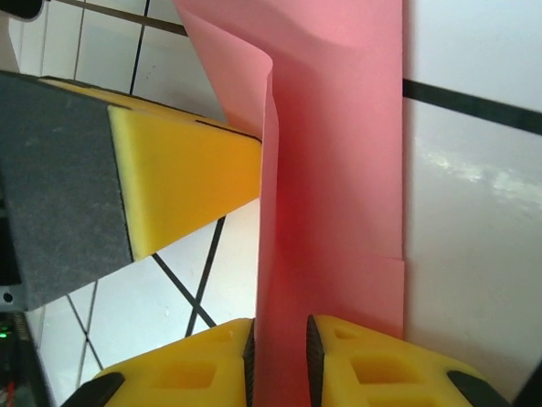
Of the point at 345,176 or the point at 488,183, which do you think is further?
the point at 345,176

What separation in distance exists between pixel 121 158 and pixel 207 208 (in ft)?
0.079

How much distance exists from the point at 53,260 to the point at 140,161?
0.034 m

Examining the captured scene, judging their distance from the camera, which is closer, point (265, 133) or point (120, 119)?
point (120, 119)

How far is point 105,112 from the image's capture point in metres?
0.078

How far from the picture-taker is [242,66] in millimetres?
121

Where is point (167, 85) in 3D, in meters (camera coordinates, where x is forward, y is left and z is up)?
(0.164, 0.047, 0.053)

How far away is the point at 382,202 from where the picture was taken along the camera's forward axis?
0.286 ft

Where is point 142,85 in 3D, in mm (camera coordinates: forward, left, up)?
(182, 65, 60)

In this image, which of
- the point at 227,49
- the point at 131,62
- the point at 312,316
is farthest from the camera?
the point at 131,62

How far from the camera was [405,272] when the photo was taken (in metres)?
0.085

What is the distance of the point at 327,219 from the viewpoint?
98mm

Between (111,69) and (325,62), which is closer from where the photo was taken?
(325,62)

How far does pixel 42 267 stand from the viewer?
88 millimetres

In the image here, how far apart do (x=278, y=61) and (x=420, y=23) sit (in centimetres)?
4.4

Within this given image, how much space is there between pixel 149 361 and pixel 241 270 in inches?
2.37

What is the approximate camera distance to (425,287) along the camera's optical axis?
0.081 meters

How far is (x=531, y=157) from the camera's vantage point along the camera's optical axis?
6.7 centimetres

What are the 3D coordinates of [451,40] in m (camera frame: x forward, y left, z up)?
(0.077, -0.039, 0.035)

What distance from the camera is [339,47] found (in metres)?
0.096

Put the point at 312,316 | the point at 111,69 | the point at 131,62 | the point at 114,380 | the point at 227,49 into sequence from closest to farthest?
the point at 114,380 → the point at 312,316 → the point at 227,49 → the point at 131,62 → the point at 111,69

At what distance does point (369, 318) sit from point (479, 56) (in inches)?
2.51

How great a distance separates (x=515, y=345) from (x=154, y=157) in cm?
8.4
